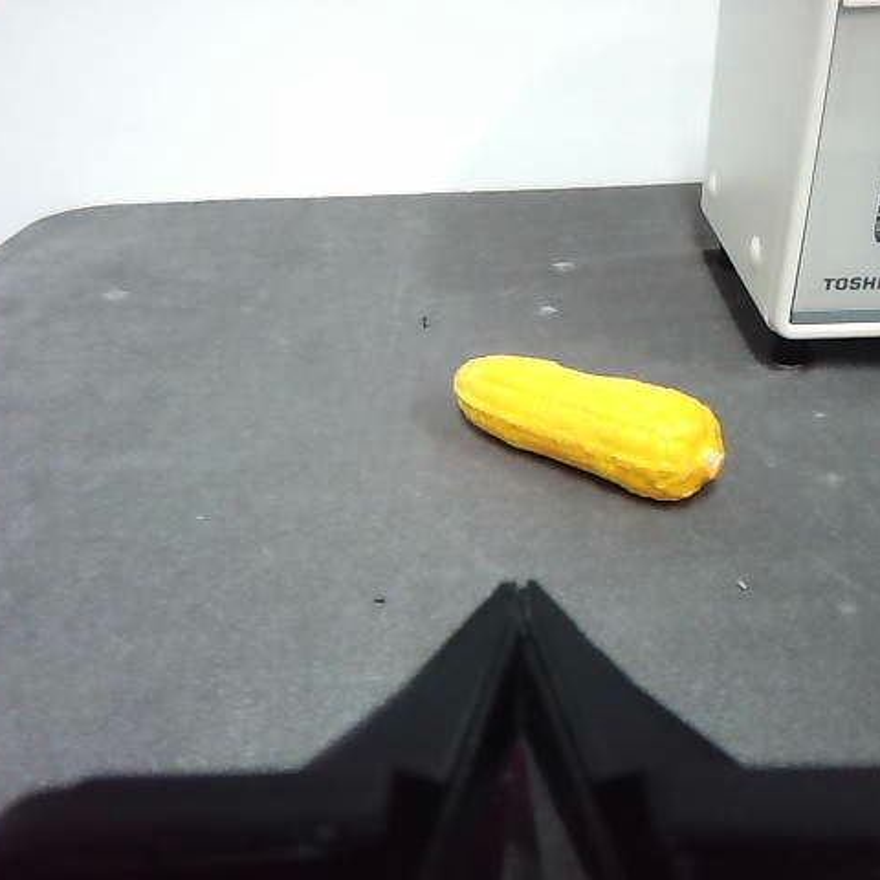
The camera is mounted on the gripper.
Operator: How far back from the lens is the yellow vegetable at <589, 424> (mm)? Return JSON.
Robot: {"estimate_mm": 343}
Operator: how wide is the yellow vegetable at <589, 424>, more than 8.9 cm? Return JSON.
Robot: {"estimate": false}
